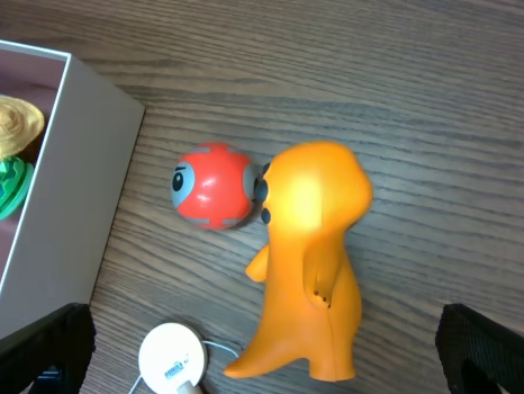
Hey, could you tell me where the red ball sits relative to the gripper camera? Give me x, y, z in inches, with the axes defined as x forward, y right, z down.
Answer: 8.9, -1.1, -0.4
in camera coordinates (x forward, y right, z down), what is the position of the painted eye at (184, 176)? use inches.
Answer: 8.9, -1.8, -0.4
